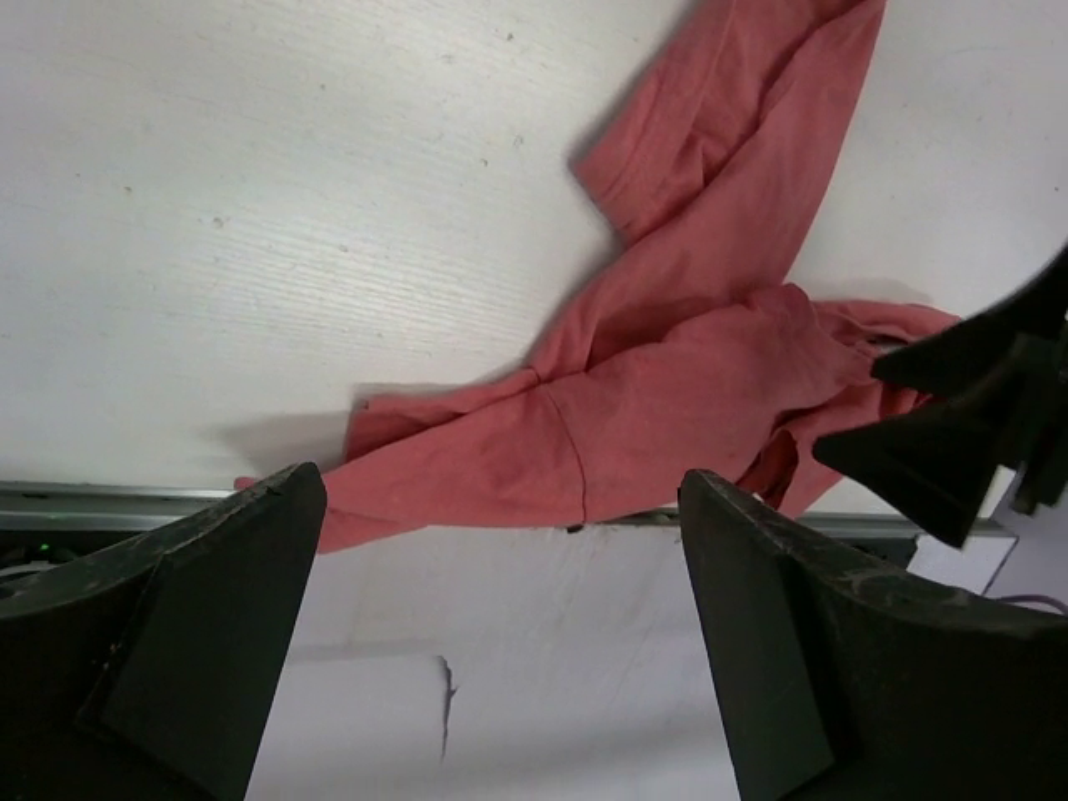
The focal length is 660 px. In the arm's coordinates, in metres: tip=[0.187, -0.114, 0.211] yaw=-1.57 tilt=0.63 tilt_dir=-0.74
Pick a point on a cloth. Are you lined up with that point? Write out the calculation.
Cloth: pixel (685, 362)
Where the gripper would land if it went straight down: (329, 283)
Gap right in the image ≈ 0.170 m
Gap up in the image ≈ -0.049 m
Image right, in the arm's axes = (cos(yaw), sin(yaw)) = (cos(-1.57), sin(-1.57)) = (0.001, -1.000)
Image up, in the arm's axes = (-sin(yaw), cos(yaw)) = (1.000, 0.001)
Move = gap right × image right + gap up × image up = 0.170 × (0.001, -1.000) + (-0.049) × (1.000, 0.001) = (-0.049, -0.170) m
Target = tip + move = (0.187, -0.114) + (-0.049, -0.170) = (0.138, -0.284) m
Length of the move = √((-0.049)² + (-0.170)²) = 0.177 m
Lined up (within 0.02 m)? 0.177 ≥ 0.02, so no
